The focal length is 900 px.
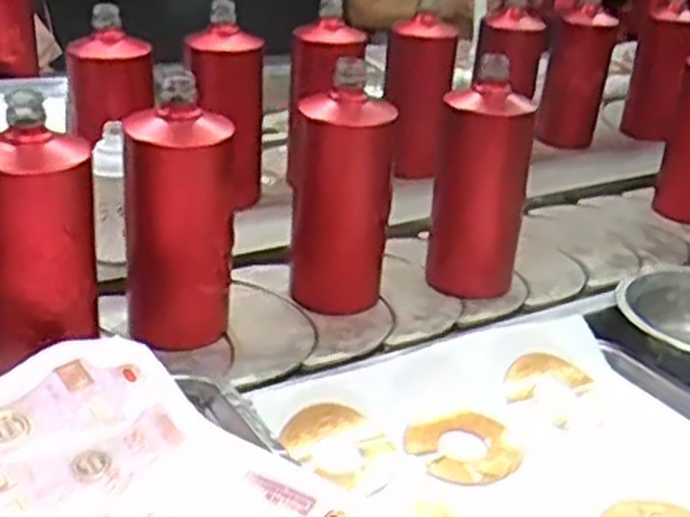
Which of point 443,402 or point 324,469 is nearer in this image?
point 324,469

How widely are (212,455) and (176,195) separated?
208 millimetres

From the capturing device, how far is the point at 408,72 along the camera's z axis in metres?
1.09

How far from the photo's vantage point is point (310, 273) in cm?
80.3

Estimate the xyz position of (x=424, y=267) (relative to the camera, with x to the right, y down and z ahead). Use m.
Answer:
(0.077, 0.008, 0.863)

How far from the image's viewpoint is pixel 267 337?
29.29 inches

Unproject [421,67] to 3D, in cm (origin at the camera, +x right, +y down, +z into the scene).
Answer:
(9.0, -22.6, 105.9)

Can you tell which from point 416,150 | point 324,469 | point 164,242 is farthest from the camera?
point 416,150

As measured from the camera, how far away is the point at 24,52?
1274 millimetres

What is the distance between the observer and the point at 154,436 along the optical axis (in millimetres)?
576

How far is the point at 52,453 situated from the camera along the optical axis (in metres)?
0.55

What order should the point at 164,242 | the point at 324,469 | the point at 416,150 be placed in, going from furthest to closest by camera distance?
the point at 416,150
the point at 164,242
the point at 324,469

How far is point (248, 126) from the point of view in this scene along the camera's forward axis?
95.2 centimetres

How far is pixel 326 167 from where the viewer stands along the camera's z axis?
2.507 ft

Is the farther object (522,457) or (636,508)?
(522,457)

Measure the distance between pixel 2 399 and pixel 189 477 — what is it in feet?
0.46

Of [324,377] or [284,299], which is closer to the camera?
[324,377]

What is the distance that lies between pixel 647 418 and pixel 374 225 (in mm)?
275

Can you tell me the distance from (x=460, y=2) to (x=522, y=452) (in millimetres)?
1615

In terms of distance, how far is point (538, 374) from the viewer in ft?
2.37

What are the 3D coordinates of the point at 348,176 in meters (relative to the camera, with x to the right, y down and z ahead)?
(0.003, -0.070, 0.762)

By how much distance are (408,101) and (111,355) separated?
1.938ft

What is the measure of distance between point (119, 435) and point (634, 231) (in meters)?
0.67
